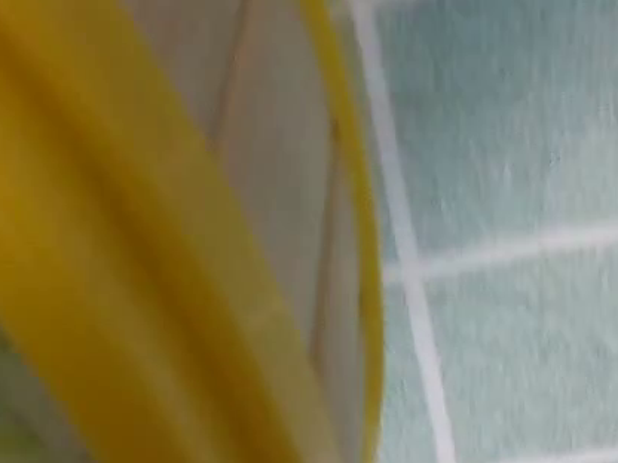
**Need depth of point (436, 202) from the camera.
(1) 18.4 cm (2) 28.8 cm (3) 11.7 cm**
1

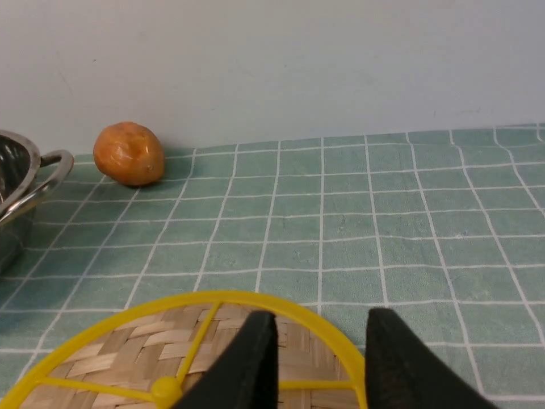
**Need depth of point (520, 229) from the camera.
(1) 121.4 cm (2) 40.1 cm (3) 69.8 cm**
2

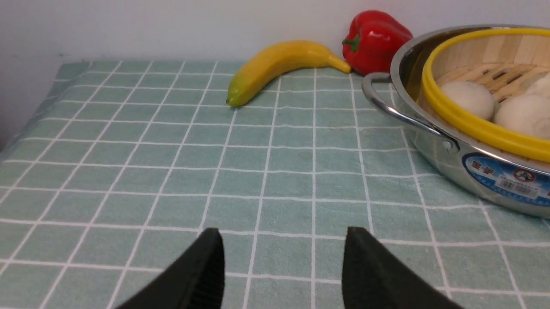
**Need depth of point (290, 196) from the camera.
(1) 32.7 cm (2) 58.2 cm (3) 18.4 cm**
1

